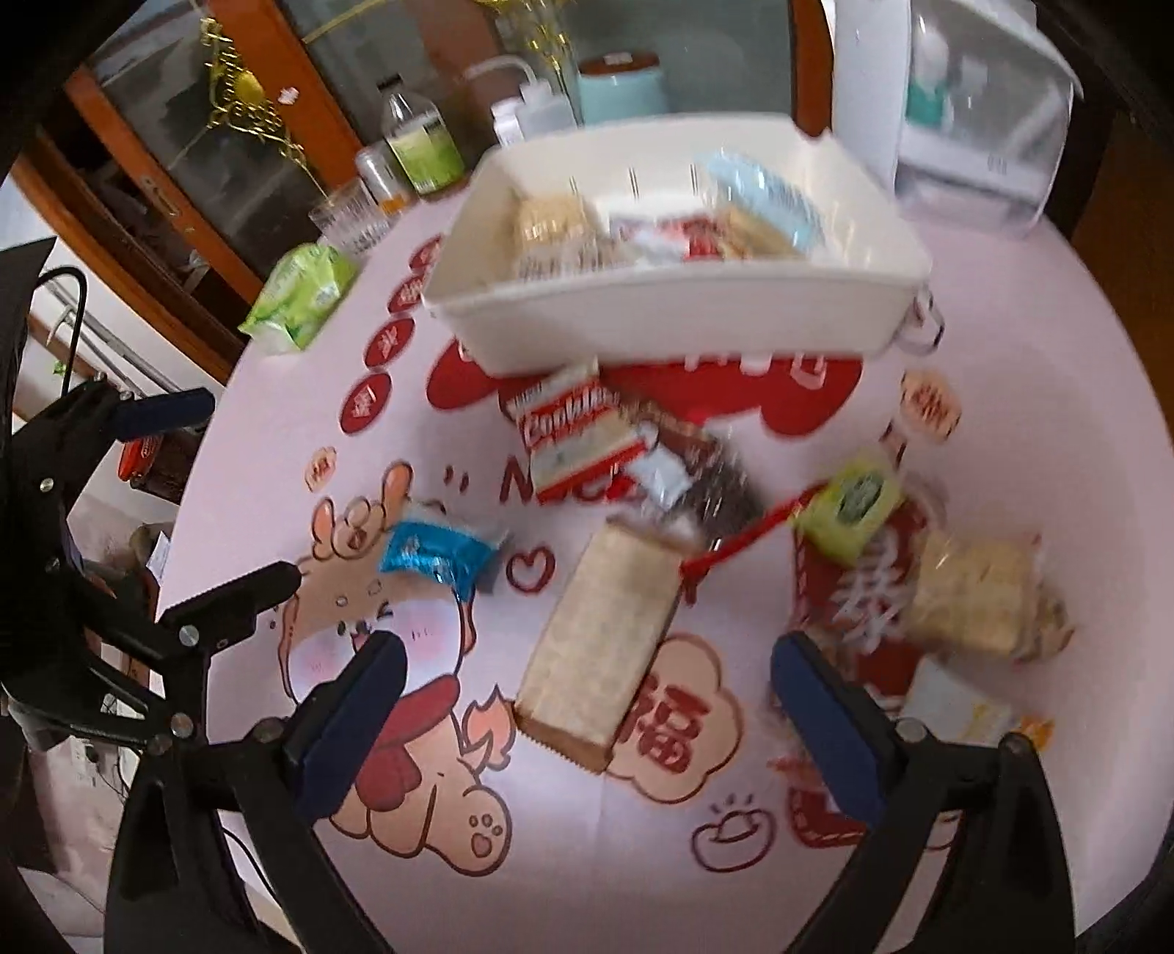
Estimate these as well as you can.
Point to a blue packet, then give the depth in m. [439, 553], 0.25 m
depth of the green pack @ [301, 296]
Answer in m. roughly 0.40 m
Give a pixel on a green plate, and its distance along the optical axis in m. I can't answer that: there isn't a green plate in the photo.
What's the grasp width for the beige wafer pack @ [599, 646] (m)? roughly 0.06 m
